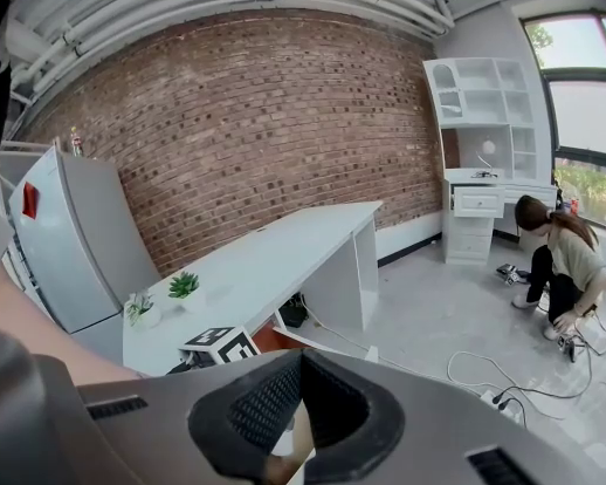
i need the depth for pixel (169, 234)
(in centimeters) ~110.4 cm
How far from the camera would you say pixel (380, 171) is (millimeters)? ~1477 mm
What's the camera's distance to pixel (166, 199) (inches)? ~41.3 in
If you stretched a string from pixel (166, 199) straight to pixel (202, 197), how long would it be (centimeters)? ~26.6 cm
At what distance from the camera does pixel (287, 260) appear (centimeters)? ~50.4 cm
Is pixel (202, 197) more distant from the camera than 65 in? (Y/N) N
